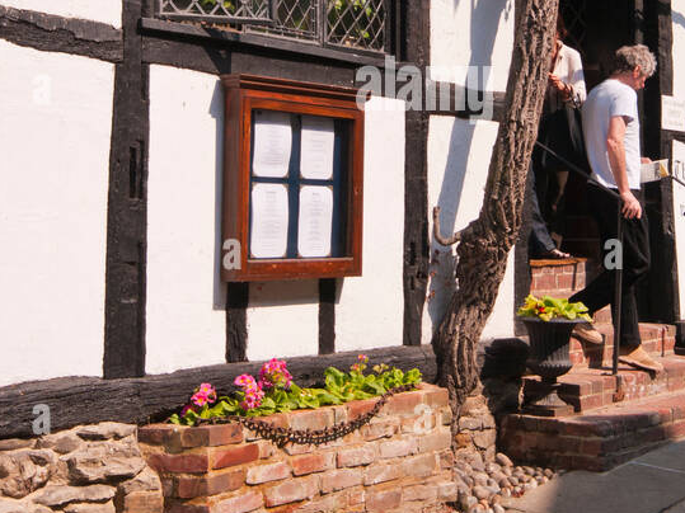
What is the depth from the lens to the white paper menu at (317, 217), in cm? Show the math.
Opposite edges: (316, 185), (313, 258)
Physical size across the view ≈ 34.5 cm
Apparent size = sqrt((316 - 313)^2 + (258 - 185)^2) = 73 px
Focal length ≈ 1140 px
Distance = focal length * physical size / apparent size = 1140 * 34.5 / 73 = 538.8 cm
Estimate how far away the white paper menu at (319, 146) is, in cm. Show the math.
Opposite edges: (318, 119), (316, 180)
Physical size across the view ≈ 28.8 cm
Apparent size = sqrt((318 - 316)^2 + (180 - 119)^2) = 61 px
Distance = focal length * physical size / apparent size = 1140 * 28.8 / 61 = 538.2 cm
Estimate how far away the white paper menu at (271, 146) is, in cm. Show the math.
Opposite edges: (272, 115), (271, 178)
Physical size across the view ≈ 28.2 cm
Apparent size = sqrt((272 - 271)^2 + (178 - 115)^2) = 63 px
Distance = focal length * physical size / apparent size = 1140 * 28.2 / 63 = 510.3 cm
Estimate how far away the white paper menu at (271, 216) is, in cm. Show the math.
Opposite edges: (270, 182), (268, 259)
Physical size across the view ≈ 34.3 cm
Apparent size = sqrt((270 - 268)^2 + (259 - 182)^2) = 77 px
Distance = focal length * physical size / apparent size = 1140 * 34.3 / 77 = 507.8 cm
